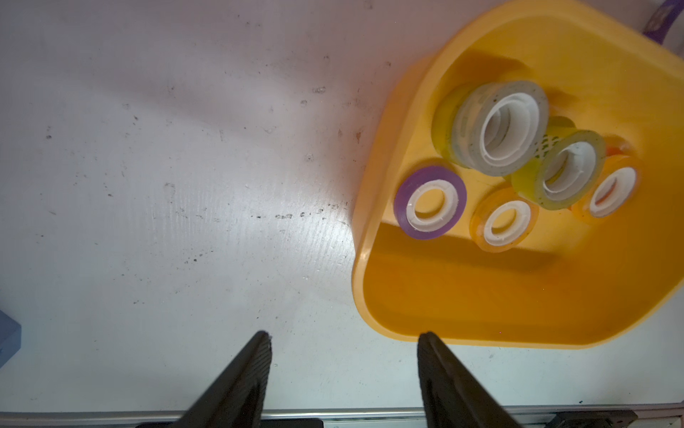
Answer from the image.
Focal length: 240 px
Operator: Work out how much the end effector should move sideways and vertically to point at the purple roll at (433, 177).
Robot: 6.4 cm to the right, 3.3 cm up
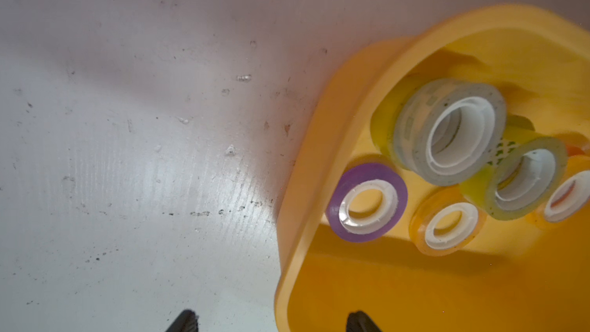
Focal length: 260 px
Operator: Work out how much the end effector should move sideways and vertically to point at the tall yellow-green roll at (513, 184).
Robot: 14.6 cm to the right, 1.5 cm up
